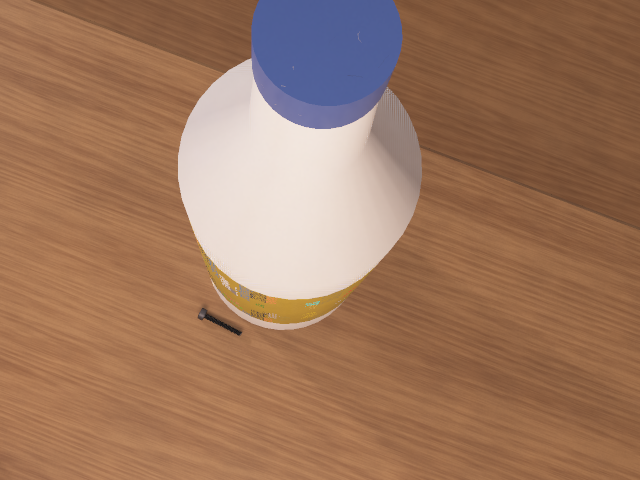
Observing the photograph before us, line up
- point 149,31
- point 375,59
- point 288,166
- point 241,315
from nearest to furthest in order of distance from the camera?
1. point 375,59
2. point 288,166
3. point 241,315
4. point 149,31

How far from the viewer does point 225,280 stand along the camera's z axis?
0.364 metres

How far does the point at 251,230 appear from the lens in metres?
0.286

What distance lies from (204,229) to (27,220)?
216mm

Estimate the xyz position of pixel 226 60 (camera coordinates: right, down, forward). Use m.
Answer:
(-0.136, -0.262, 1.468)

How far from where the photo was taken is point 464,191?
19.95 inches

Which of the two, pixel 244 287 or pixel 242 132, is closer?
pixel 242 132

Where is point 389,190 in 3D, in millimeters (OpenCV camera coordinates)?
(20, -14, 288)

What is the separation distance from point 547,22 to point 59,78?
3.734ft

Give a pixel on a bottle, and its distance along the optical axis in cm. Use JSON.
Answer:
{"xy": [302, 161], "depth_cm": 24.2}

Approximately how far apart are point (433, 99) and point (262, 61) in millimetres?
1305

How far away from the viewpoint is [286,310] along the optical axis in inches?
15.09

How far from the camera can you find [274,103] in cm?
20.9

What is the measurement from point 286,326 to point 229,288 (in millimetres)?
91

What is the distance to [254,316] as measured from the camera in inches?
17.44

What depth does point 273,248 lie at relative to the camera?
28.9cm

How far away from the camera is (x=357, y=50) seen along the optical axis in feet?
0.653

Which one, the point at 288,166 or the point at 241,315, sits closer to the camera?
the point at 288,166
